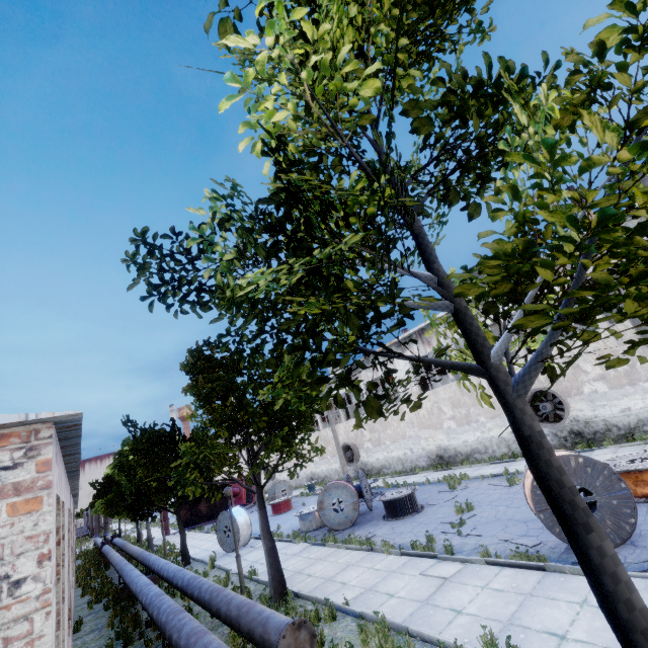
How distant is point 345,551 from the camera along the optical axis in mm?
12438

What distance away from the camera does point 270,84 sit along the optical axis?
535cm

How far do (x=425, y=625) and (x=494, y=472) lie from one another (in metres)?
13.5

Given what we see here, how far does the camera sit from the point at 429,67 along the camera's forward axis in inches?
215

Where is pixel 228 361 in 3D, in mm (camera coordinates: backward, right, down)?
(-12305, -3634, 1442)

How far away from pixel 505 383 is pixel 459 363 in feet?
1.71

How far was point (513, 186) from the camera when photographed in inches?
110

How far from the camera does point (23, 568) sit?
10.3 ft

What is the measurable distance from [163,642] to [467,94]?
13905 millimetres

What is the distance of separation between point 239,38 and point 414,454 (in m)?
27.2

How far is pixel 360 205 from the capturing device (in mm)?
4105

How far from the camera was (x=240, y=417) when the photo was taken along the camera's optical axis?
9906 mm

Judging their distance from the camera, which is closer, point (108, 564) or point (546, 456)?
point (546, 456)

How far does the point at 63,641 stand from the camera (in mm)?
5902

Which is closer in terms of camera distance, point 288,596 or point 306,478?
point 288,596

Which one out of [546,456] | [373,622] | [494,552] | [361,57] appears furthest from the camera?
[494,552]

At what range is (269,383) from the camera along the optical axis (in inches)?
443

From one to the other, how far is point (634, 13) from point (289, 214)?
2.98 m

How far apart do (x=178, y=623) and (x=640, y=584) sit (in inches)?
360

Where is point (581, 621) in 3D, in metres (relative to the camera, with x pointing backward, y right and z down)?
(-5.54, 4.41, 5.08)

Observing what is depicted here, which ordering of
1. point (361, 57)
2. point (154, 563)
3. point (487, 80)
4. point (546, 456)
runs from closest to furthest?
1. point (546, 456)
2. point (487, 80)
3. point (361, 57)
4. point (154, 563)

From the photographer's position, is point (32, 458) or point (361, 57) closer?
point (32, 458)

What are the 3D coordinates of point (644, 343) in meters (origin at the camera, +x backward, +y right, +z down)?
(-2.92, 2.89, 0.18)
